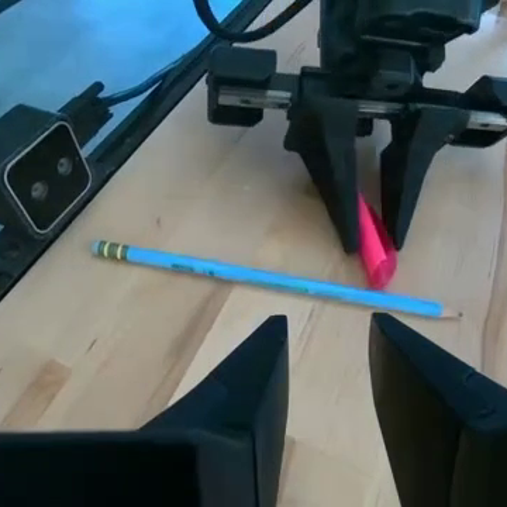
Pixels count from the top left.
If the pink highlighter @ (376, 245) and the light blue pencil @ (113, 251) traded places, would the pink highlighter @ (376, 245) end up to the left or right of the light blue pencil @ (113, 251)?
left

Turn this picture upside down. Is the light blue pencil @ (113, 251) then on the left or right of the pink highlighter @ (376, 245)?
right

